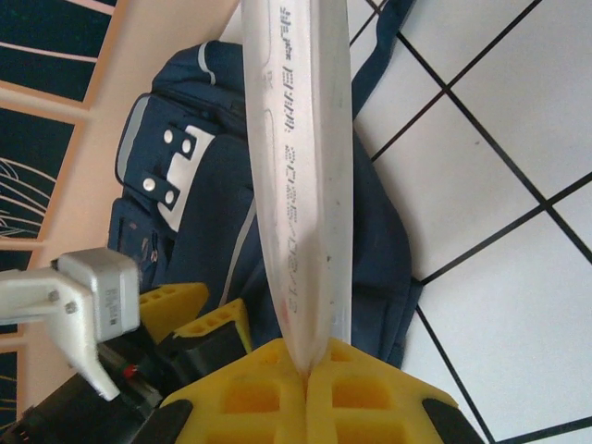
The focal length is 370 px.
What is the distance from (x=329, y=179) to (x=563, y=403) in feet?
0.674

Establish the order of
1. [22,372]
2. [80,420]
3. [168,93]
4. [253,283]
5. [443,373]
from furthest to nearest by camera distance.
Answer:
[22,372] → [168,93] → [253,283] → [443,373] → [80,420]

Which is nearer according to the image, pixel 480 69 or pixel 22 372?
pixel 480 69

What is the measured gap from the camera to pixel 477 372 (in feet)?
0.717

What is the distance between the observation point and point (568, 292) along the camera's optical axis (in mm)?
190

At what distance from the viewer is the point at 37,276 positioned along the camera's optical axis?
0.596 feet

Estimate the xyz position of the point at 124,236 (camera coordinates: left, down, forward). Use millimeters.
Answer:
(229, 14, 486)

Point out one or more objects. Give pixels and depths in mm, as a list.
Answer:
- bag [214,222]: 341 mm
- thin white printed packet [301,184]: 66 mm

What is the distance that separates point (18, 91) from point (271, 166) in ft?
1.873

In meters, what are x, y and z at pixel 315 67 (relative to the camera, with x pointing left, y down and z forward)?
(-0.003, -0.026, 0.061)

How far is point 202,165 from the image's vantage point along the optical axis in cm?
35.2

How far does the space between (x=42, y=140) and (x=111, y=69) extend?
0.163 metres

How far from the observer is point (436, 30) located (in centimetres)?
25.4

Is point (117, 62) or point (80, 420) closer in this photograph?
point (80, 420)

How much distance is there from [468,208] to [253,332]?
172mm

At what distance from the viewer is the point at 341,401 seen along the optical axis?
0.228ft

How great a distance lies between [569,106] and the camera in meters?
0.195

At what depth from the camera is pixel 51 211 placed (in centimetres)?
66.9
